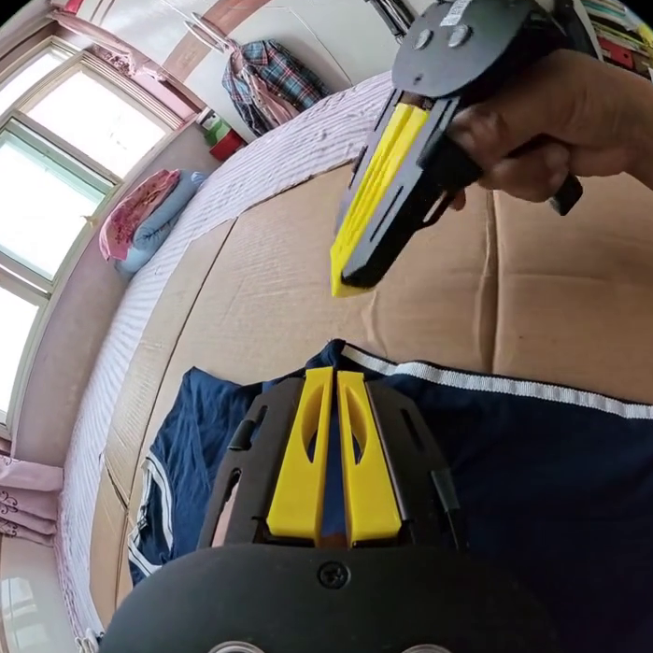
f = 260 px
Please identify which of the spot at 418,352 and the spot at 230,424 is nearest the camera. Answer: the spot at 418,352
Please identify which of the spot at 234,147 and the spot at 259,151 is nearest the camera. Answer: the spot at 259,151
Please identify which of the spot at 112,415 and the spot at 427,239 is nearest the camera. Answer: the spot at 427,239
